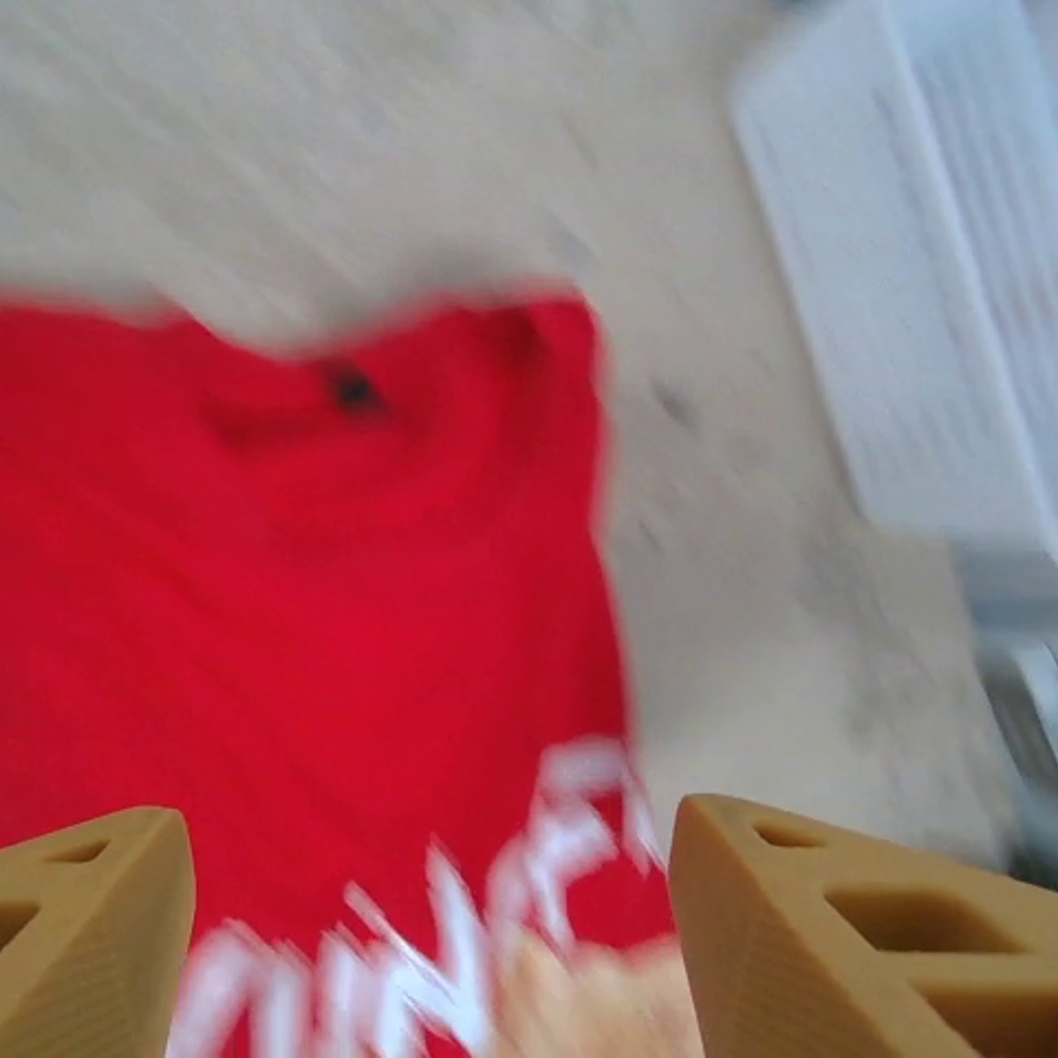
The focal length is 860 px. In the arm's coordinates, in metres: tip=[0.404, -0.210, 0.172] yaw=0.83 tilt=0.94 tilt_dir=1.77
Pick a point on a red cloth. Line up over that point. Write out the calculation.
Red cloth: pixel (153, 563)
Spot straight below the gripper: (40, 785)
Error right in the picture ~ 0.021 m
Error up in the picture ~ 0.056 m
Picture right, in the arm's axes = (cos(yaw), sin(yaw)) = (cos(0.83), sin(0.83)) = (0.675, 0.738)
Picture up, in the arm's axes = (-sin(yaw), cos(yaw)) = (-0.738, 0.675)
Move = error right * picture right + error up * picture up = 0.021 * (0.675, 0.738) + 0.056 * (-0.738, 0.675) = (-0.027, 0.053) m
Goal = tip + move = (0.404, -0.210) + (-0.027, 0.053) = (0.377, -0.157) m
Length of the move = sqrt((-0.027)**2 + 0.053**2) = 0.059 m
Lined up to begin with (within 0.02 m)? 0.059 >= 0.02, so no
